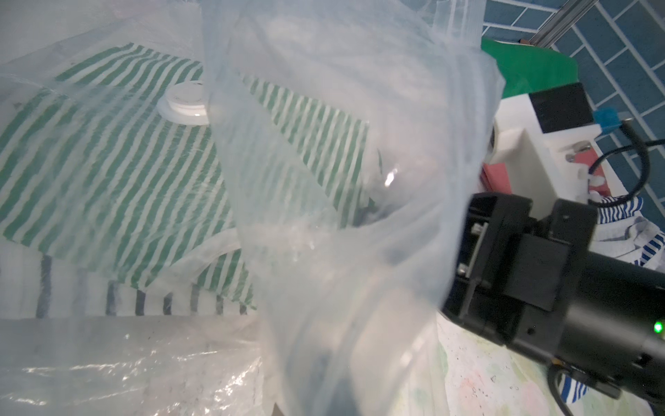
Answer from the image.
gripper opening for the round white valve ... 4.6 centimeters
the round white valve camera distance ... 22.8 centimeters
